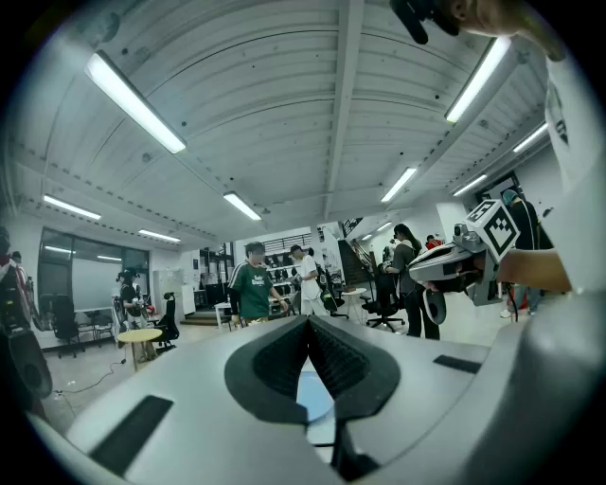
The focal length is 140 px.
Operator: How far off is the surface at (311,148) from whoever took this picture?
(a) 3.36 m
(b) 1.82 m
Robot: b
Operator: Find the depth of the surface at (294,284).
(a) 0.83 m
(b) 3.67 m
(c) 0.39 m
(d) 1.75 m
Robot: b
Operator: Taking depth into account, what's the distance between the surface at (373,118) and the surface at (222,206)?
(a) 1.67 m
(b) 3.19 m
(c) 0.88 m
Robot: b
Operator: How far is the surface at (222,206) from where the picture was taken?
(a) 1.32 m
(b) 2.87 m
(c) 6.25 m
(d) 0.61 m
Robot: b
Operator: Camera-to-surface at (373,118) range?
(a) 1.35 m
(b) 2.34 m
Robot: a
Operator: How much distance separates the camera from the surface at (264,311)?
(a) 14.48 m
(b) 3.29 m
(c) 1.57 m
(d) 6.90 m
Robot: c
